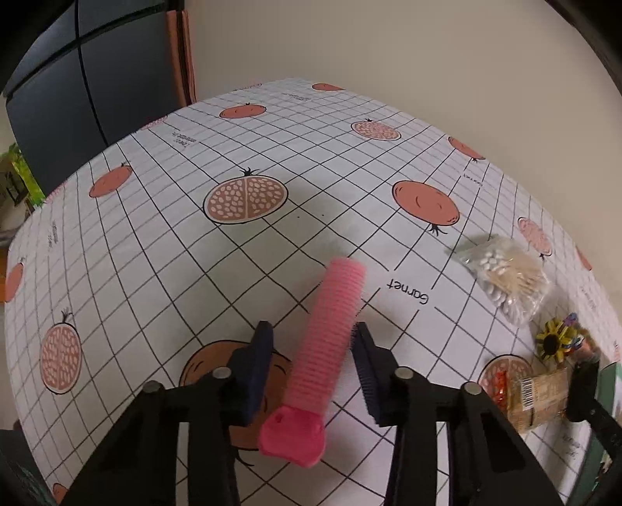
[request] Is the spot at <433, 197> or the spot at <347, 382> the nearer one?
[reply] The spot at <347, 382>
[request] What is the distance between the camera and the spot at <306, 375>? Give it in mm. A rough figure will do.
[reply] 101mm
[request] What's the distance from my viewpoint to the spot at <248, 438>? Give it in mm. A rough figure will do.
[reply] 97mm
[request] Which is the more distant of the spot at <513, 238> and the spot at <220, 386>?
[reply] The spot at <513, 238>
